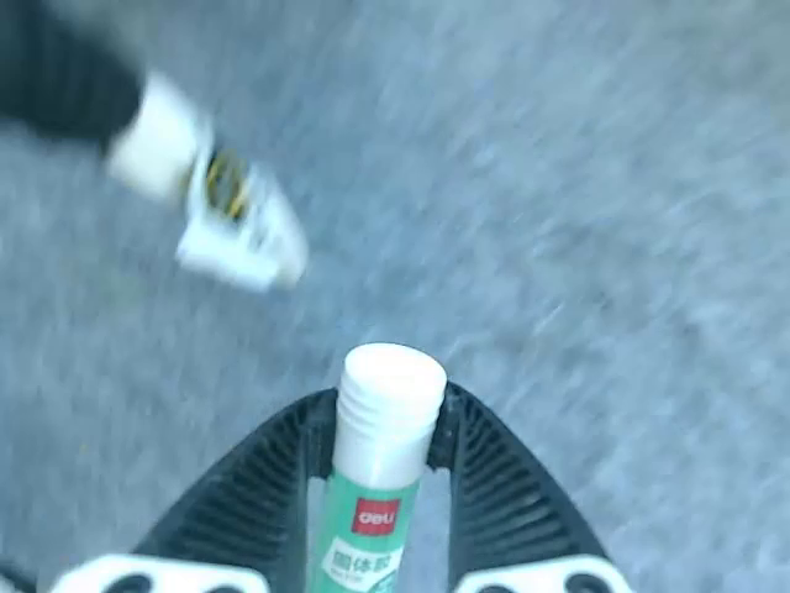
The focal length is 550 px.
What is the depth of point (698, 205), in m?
0.188
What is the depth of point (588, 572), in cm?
7.8
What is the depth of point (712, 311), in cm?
18.6
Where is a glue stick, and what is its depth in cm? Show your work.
Position in the image: (390, 395)
Edges: (334, 464), (418, 481)
Size in the image = √((418 − 334)² + (481 − 464)²) = 86 px
True size ≈ 1.9 cm
Distance = focal length × true size / size in the image = 550 × 1.9 / 86 = 12.2 cm
